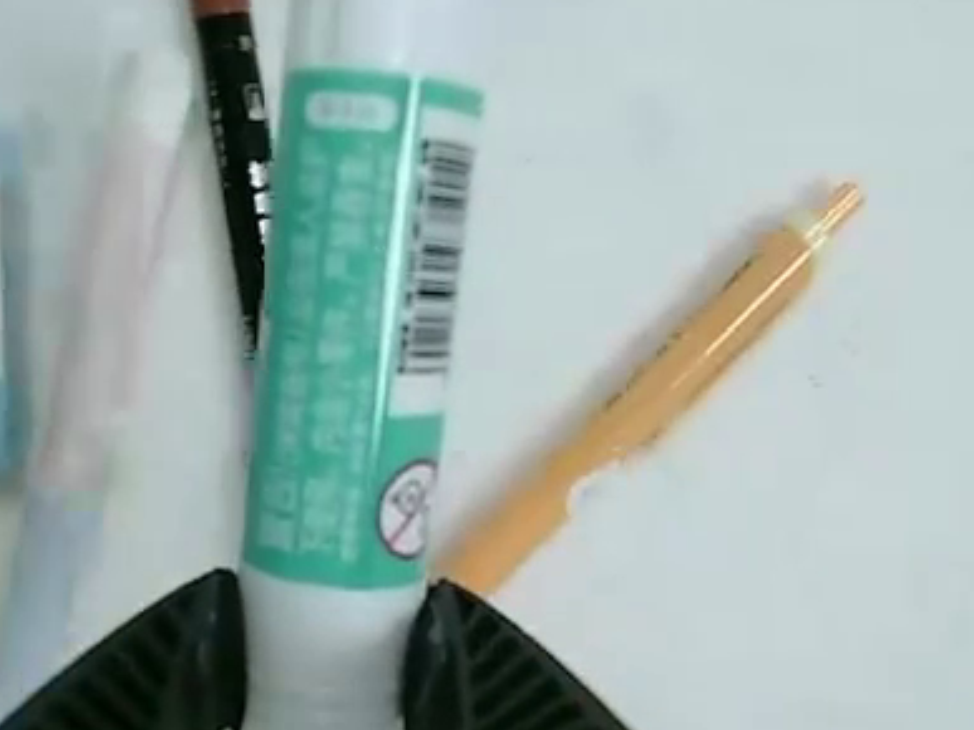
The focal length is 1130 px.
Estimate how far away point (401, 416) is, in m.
0.126
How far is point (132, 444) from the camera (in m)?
0.213
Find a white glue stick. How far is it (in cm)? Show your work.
Location: (381, 99)
Endpoints: (262, 345), (450, 361)
Size in pixels = sqrt((450 - 262)^2 + (361 - 345)^2) = 189 px
Actual size ≈ 2.1 cm
Depth = focal length * actual size / size in pixels = 1130 * 2.1 / 189 = 12.6 cm
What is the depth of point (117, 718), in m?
0.109
